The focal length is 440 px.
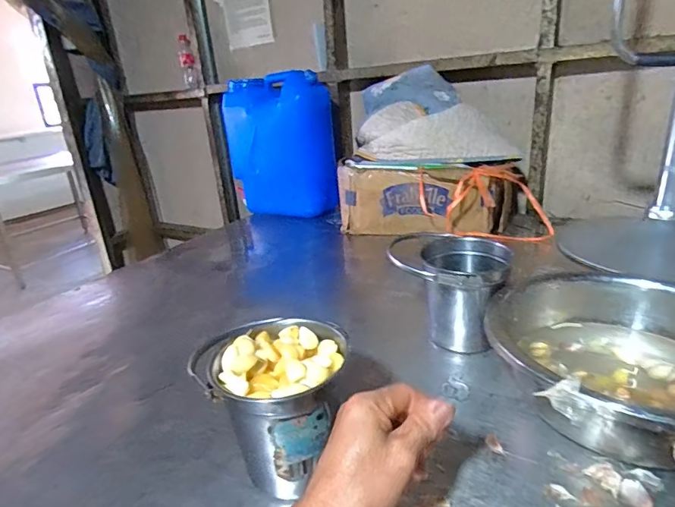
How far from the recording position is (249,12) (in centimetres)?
155.4

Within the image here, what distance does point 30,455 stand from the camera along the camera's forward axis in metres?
0.503

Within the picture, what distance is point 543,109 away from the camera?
110.6 centimetres

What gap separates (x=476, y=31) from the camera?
120.4cm

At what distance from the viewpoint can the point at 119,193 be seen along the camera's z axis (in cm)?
201.7

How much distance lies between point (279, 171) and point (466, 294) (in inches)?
34.20

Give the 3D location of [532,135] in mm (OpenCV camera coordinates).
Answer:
(507, -306, 1139)

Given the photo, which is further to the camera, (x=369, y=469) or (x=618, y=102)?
(x=618, y=102)

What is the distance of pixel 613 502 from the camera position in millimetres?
398

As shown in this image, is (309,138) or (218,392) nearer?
(218,392)

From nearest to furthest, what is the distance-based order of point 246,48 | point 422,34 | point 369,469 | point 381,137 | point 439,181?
1. point 369,469
2. point 439,181
3. point 381,137
4. point 422,34
5. point 246,48

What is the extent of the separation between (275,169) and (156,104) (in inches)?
37.48

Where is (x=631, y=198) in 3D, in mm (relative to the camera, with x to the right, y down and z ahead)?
(749, -140, 1117)

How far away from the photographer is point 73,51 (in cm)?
186.6

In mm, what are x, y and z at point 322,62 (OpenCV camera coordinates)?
(-47, -600, 1378)

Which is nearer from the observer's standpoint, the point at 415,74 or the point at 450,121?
the point at 450,121

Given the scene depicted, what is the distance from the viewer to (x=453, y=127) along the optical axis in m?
1.052

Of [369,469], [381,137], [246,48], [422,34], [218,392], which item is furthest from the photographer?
[246,48]

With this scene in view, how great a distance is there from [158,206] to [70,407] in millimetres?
1649

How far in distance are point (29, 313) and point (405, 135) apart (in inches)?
35.28

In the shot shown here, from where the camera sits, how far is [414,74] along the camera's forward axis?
1229 mm

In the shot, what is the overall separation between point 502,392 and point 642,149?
863 millimetres

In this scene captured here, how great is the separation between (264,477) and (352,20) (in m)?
1.313
